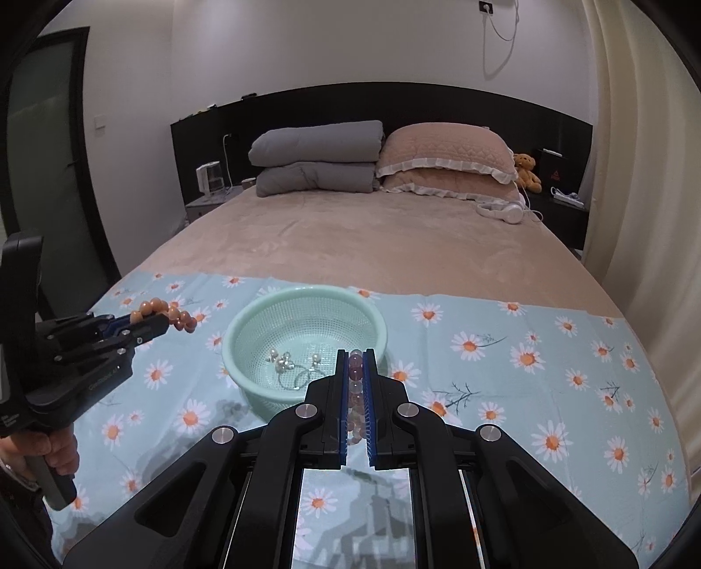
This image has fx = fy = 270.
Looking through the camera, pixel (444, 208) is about 977mm away.
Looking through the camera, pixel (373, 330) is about 349mm away.
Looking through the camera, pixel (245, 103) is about 1376mm away.
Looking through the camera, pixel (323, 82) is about 1266mm away.
